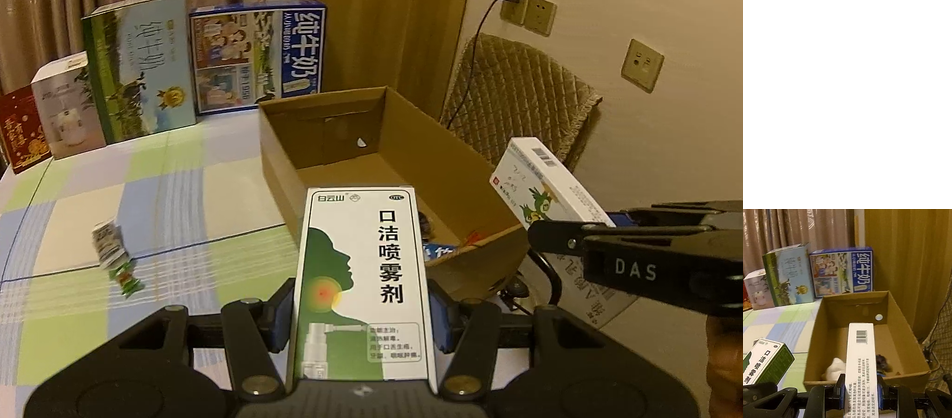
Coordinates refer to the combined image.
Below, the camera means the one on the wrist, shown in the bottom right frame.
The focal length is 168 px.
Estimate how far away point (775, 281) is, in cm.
66.8
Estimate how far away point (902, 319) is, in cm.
39.8
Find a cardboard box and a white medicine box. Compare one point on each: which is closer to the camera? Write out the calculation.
Cardboard box: at (905, 326), depth ≈ 38.2 cm
White medicine box: at (862, 367), depth ≈ 12.8 cm
Compare the depths: 12.8 < 38.2
Closer to the camera: white medicine box
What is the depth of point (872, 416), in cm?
10.1
